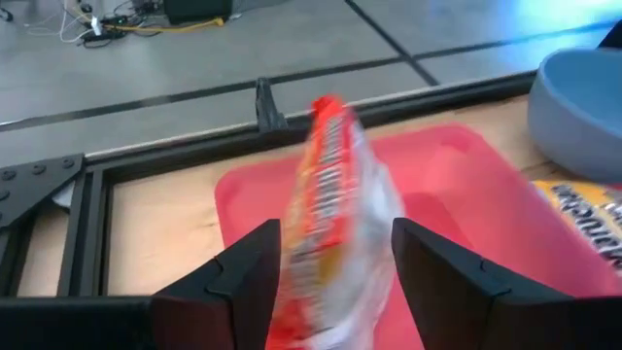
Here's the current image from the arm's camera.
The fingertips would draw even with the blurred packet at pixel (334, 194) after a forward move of 2.6 cm.
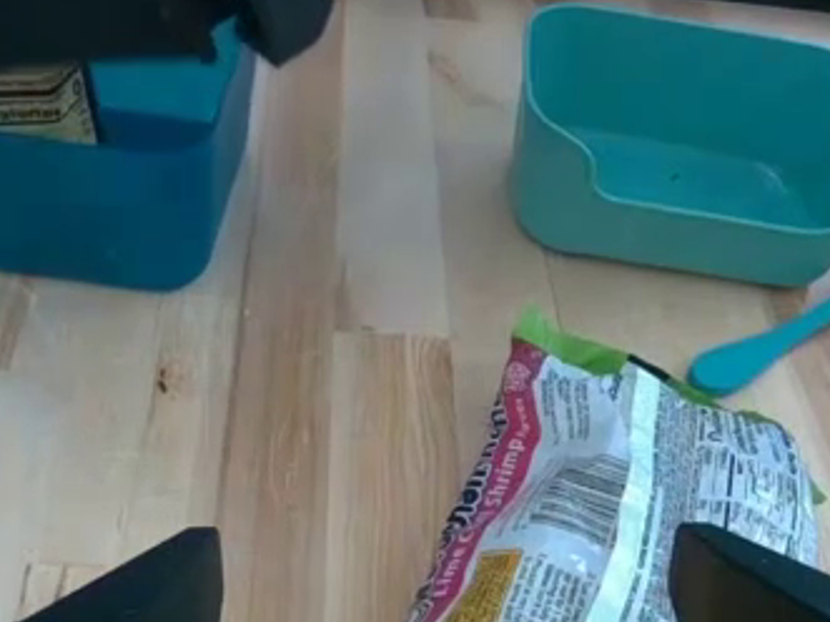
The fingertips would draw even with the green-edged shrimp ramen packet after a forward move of 8.4 cm.
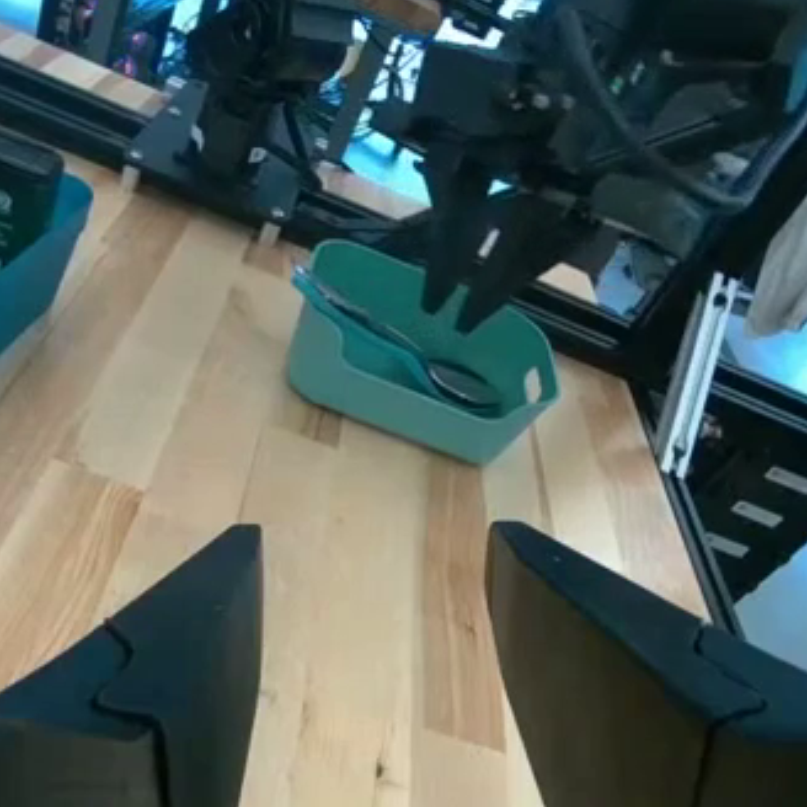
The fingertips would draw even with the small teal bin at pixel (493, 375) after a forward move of 40.4 cm.
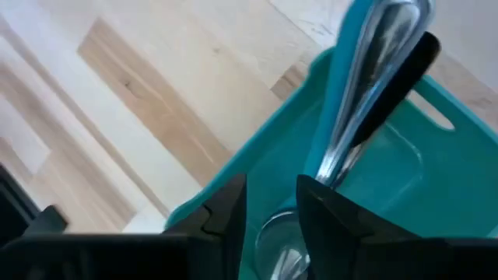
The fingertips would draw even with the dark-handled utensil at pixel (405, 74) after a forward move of 0.9 cm.
